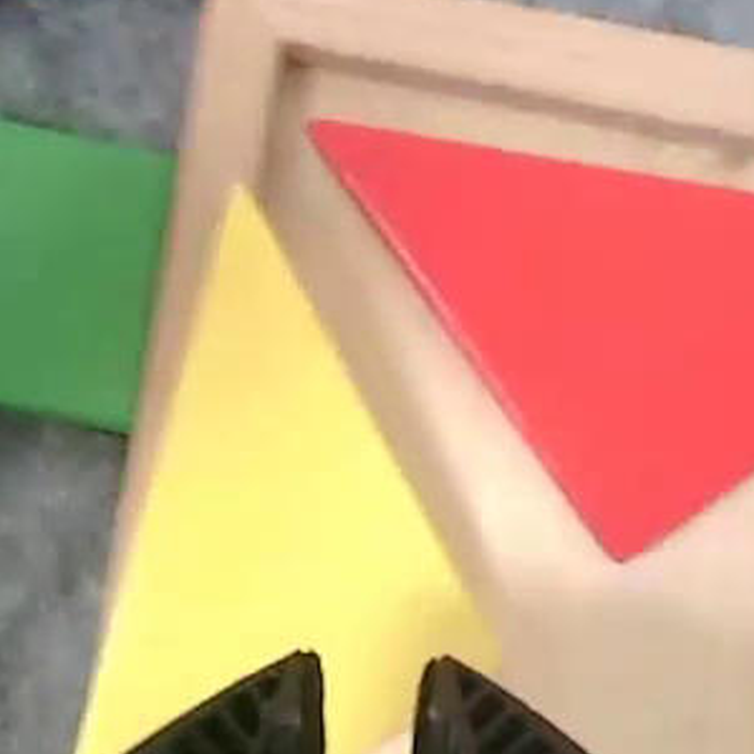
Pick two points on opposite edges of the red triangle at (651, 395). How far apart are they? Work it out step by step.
Real size ≈ 4.8 cm
Opposite edges: (625, 557), (686, 181)
Size in the image = √((686 - 625)² + (557 - 181)²) = 381 px
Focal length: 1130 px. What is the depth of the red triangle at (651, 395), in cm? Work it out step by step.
Depth = focal length · real size / size in the image = 1130 · 4.8 / 381 = 14.2 cm
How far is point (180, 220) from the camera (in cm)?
14.3
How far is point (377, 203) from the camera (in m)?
0.143
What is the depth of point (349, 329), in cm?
15.0
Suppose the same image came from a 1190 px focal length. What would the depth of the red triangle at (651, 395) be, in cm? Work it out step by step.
Depth = focal length · real size / size in the image = 1190 · 4.8 / 381 = 15.0 cm
